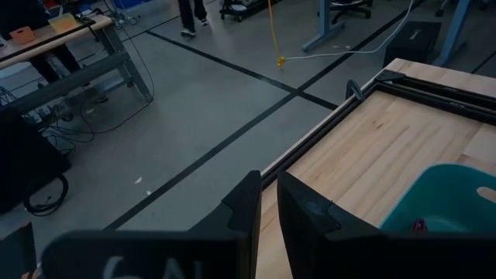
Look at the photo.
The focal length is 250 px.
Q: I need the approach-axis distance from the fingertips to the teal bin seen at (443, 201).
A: Roughly 24.2 centimetres.
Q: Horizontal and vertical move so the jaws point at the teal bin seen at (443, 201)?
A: Approximately 29.6 centimetres right and 16.8 centimetres down.
